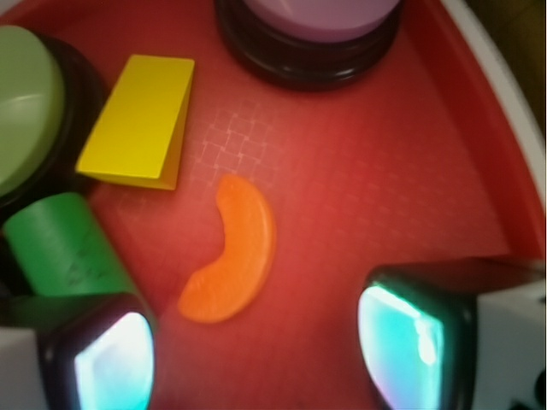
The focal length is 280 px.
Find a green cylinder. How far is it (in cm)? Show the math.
Pixel: (65, 255)
Edges: (30, 283), (106, 237)
Apparent span = √((106 − 30)² + (283 − 237)²) = 89 px
Real span ≈ 3.0 cm
Depth = focal length × real span ÷ apparent span = 280 × 3.0 ÷ 89 = 9.4 cm
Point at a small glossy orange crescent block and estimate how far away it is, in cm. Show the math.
Pixel: (219, 289)
Edges: (211, 322), (257, 188)
Apparent span = √((257 − 211)² + (322 − 188)²) = 142 px
Real span ≈ 5.6 cm
Depth = focal length × real span ÷ apparent span = 280 × 5.6 ÷ 142 = 11.0 cm
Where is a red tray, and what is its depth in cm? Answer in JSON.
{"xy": [399, 166], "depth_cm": 13.2}
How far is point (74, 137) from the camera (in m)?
0.10
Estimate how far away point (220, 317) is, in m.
0.11
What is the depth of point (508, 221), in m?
0.13
